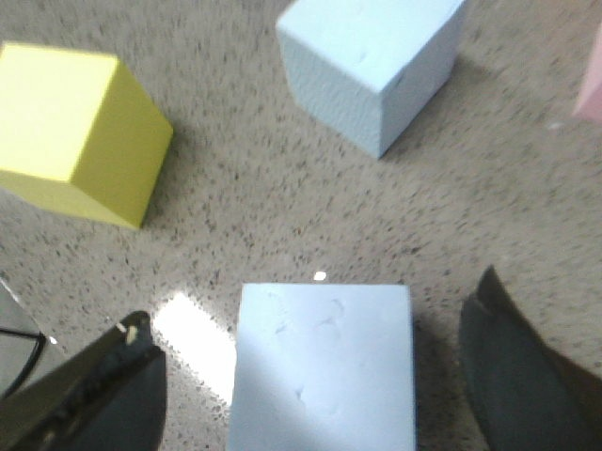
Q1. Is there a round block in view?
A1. no

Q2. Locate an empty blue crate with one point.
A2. I don't see any empty blue crate in this image.

